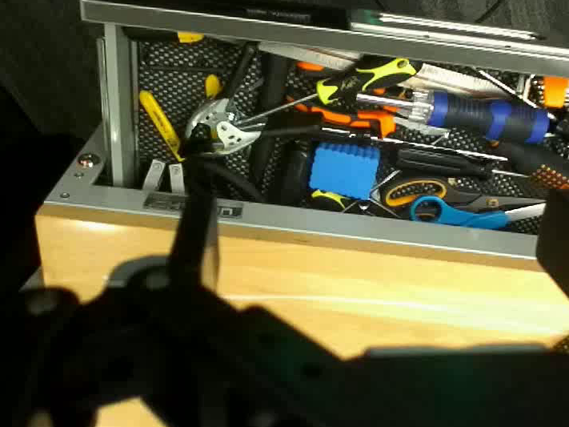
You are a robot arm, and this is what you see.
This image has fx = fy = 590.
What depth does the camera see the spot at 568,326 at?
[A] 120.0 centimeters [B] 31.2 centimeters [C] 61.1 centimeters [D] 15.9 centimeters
[C]
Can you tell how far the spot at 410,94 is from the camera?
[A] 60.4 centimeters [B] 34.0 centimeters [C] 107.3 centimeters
[A]
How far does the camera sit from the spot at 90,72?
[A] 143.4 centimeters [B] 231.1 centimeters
[A]
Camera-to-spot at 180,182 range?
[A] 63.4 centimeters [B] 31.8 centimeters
[A]
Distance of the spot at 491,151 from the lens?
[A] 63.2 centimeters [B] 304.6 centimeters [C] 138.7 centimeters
[A]
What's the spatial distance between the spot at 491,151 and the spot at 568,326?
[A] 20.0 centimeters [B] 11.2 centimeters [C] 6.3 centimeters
[A]
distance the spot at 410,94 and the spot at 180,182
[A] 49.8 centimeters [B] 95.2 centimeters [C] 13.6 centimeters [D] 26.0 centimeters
[D]
